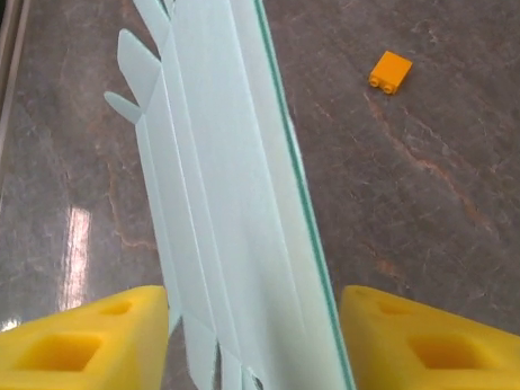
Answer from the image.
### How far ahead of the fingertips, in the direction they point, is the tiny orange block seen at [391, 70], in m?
0.390

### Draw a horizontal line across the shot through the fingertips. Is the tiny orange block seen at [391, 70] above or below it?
above

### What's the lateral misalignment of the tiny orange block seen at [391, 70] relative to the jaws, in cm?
right by 14.8

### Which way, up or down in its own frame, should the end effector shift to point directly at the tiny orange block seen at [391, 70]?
down

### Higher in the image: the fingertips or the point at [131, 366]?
the fingertips

